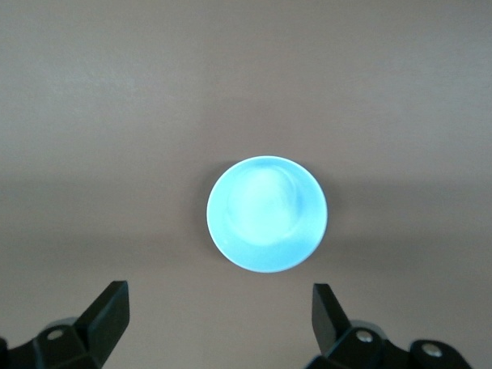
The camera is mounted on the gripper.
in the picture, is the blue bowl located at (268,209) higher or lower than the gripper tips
higher
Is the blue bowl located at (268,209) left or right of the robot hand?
right
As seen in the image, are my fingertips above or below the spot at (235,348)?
above
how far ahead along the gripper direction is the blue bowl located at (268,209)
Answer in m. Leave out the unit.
0.190
